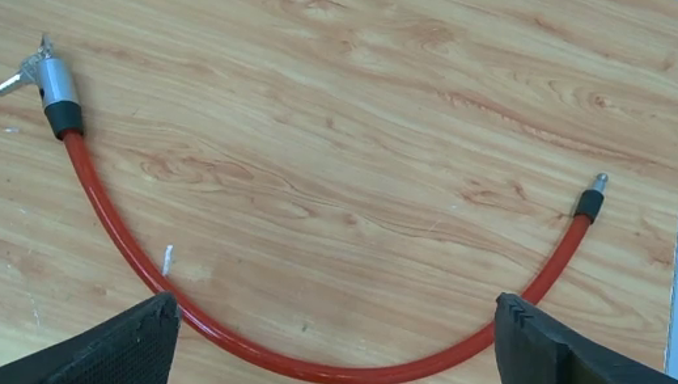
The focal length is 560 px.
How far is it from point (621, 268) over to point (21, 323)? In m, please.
0.440 meters
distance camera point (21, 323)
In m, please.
0.374 meters
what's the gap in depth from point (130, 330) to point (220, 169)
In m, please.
0.316 meters
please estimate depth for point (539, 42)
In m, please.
0.515 meters
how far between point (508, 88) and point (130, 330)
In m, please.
0.437 meters
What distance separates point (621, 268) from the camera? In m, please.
0.435 meters
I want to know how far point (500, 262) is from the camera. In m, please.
0.426 meters
